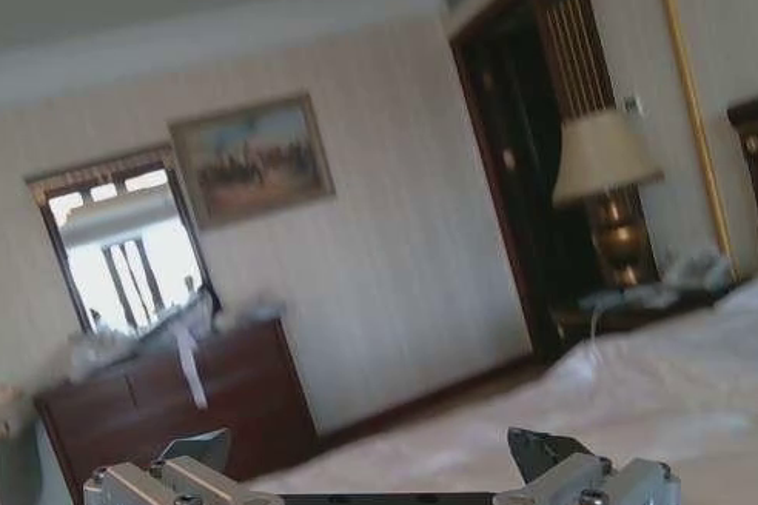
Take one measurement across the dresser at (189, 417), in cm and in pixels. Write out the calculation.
Physical size: about 116.0 cm
Opposite edges: (57, 457), (300, 385)
Size in the image = sqrt((300 - 57)^2 + (457 - 385)^2) = 253 px
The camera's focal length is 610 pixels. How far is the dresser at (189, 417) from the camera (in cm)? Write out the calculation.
Distance from the camera = focal length * physical size / size in the image = 610 * 116.0 / 253 = 279.7 cm
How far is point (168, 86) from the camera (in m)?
3.300
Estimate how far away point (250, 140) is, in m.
3.416
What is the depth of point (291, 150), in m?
3.484
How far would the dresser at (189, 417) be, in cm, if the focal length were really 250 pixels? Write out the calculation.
Distance from the camera = focal length * physical size / size in the image = 250 * 116.0 / 253 = 114.6 cm
